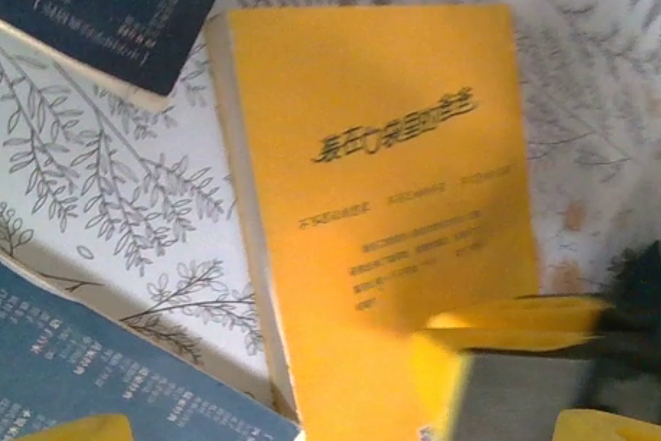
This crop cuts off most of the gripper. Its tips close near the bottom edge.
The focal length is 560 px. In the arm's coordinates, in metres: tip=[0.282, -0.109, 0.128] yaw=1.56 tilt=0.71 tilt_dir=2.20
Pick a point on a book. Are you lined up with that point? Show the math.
Book: at (373, 118)
Going straight down, the gripper lands at: (148, 322)
Gap right in the picture: about 0.081 m
Gap up in the picture: about 0.072 m
Picture right, in the arm's axes = (cos(yaw), sin(yaw)) = (cos(1.56), sin(1.56)) = (0.011, 1.000)
Picture up, in the arm's axes = (-sin(yaw), cos(yaw)) = (-1.000, 0.011)
Move = gap right * picture right + gap up * picture up = 0.081 * (0.011, 1.000) + 0.072 * (-1.000, 0.011) = (-0.071, 0.082) m
Goal = tip + move = (0.282, -0.109) + (-0.071, 0.082) = (0.211, -0.027) m
Distance to move = sqrt((-0.071)^2 + 0.082^2) = 0.108 m
Lined up (within 0.02 m)? 0.108 >= 0.02, so no
